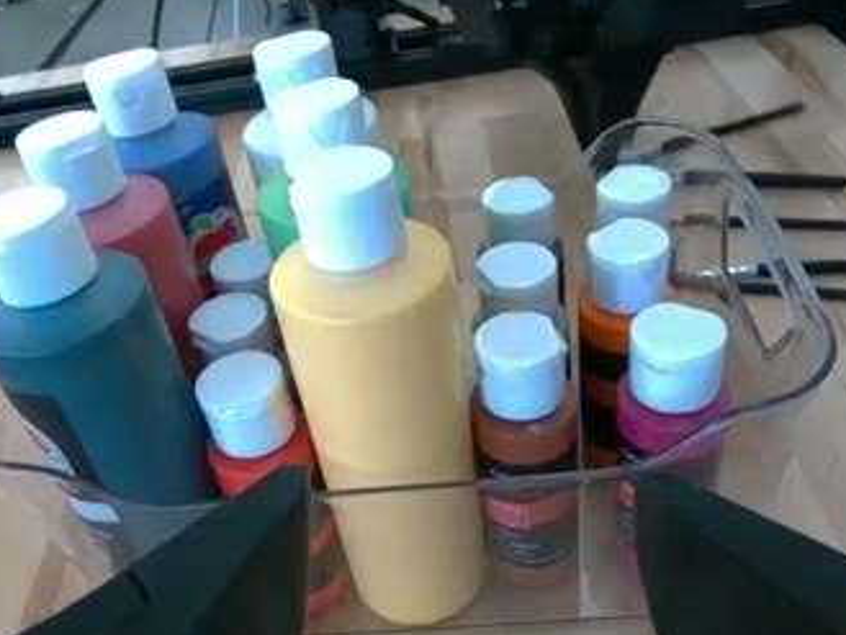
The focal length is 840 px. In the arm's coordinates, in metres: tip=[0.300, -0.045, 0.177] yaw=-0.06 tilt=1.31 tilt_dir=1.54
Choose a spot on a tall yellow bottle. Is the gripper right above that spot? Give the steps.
Tall yellow bottle: at (366, 296)
Spot straight below the gripper: below the picture
Error right in the picture ≈ -0.022 m
Error up in the picture ≈ 0.099 m
Picture right, in the arm's axes = (cos(yaw), sin(yaw)) = (cos(-0.06), sin(-0.06)) = (0.998, -0.060)
Picture up, in the arm's axes = (-sin(yaw), cos(yaw)) = (0.060, 0.998)
Move = error right × picture right + error up × picture up = -0.022 × (0.998, -0.060) + 0.099 × (0.060, 0.998) = (-0.016, 0.100) m
Target = tip + move = (0.300, -0.045) + (-0.016, 0.100) = (0.284, 0.055) m
Length of the move = √((-0.016)² + 0.100²) = 0.101 m
Lined up (within 0.02 m)? 0.101 ≥ 0.02, so no
